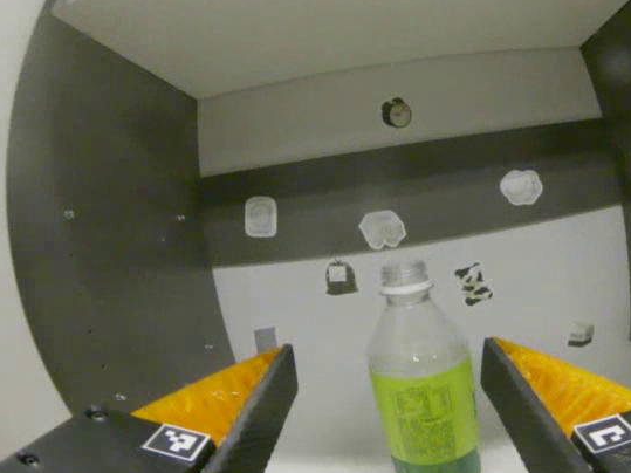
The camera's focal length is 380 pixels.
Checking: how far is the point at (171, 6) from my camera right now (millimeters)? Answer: 215 millimeters
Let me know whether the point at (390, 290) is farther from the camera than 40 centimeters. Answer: No
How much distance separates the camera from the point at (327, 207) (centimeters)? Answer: 38.3 centimeters
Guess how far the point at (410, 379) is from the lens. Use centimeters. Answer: 18.3 centimeters
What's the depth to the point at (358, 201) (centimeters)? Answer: 37.5 centimeters
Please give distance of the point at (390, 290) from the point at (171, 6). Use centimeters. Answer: 26.8 centimeters
